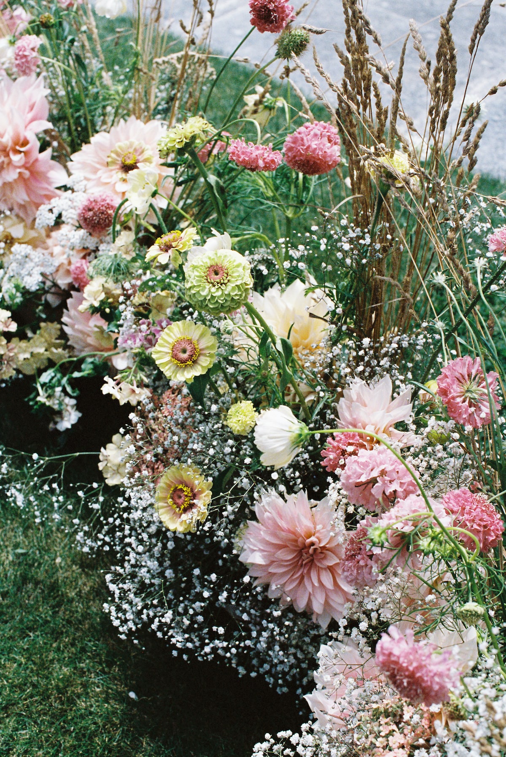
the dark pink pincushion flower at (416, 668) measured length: 2.8 inches
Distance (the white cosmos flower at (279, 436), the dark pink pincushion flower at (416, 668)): 9.8 inches
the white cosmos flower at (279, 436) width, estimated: 2.4 inches
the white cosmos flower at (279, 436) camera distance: 38.0 inches
